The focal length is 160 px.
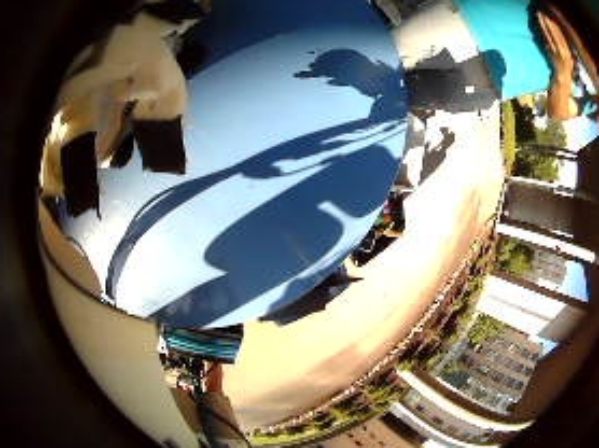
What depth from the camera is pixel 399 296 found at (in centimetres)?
211.8

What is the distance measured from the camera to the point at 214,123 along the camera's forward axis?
21.7 centimetres

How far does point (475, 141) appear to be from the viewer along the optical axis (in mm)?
1871

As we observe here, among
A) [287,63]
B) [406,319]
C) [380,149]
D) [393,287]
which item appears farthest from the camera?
[406,319]

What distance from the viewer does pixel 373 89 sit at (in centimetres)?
27.2

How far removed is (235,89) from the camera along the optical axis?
0.205 meters

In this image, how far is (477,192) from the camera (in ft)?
8.064

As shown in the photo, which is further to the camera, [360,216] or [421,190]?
[421,190]

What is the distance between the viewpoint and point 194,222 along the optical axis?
258 millimetres

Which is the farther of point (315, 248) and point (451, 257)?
point (451, 257)

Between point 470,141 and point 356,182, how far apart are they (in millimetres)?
3885

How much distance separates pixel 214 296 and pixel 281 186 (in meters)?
0.261

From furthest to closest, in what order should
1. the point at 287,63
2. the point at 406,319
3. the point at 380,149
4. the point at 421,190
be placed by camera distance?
the point at 406,319 > the point at 421,190 > the point at 380,149 > the point at 287,63

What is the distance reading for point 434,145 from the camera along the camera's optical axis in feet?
4.622

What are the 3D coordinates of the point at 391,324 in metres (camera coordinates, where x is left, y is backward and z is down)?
(-1.489, -2.333, 1.818)

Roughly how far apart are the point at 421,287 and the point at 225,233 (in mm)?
3310

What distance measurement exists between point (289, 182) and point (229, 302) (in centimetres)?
28.0

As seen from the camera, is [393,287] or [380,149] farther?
[393,287]

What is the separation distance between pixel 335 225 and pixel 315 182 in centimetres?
10.7

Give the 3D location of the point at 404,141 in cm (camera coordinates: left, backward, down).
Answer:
(-28.4, -34.9, -22.5)

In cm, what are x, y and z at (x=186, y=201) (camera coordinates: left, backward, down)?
(18.9, -24.3, -3.1)

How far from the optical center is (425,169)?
1.441 metres

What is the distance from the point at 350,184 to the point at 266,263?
0.786ft
